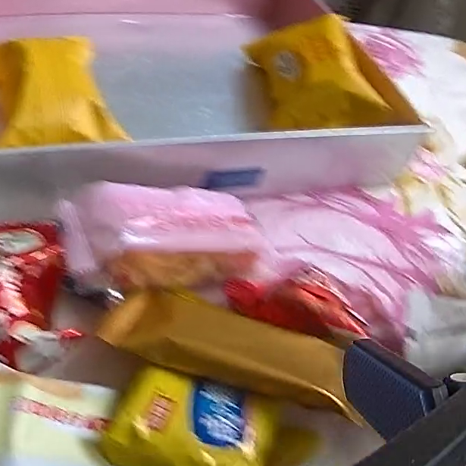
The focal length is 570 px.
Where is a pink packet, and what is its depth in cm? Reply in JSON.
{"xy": [172, 221], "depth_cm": 22.8}
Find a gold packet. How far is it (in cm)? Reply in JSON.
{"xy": [226, 342], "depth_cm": 20.1}
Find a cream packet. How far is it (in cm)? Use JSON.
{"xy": [36, 419], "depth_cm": 17.2}
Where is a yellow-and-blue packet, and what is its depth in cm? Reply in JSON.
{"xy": [195, 429], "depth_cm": 17.9}
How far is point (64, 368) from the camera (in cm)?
21.3
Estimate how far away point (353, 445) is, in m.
0.213
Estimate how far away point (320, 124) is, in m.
0.306
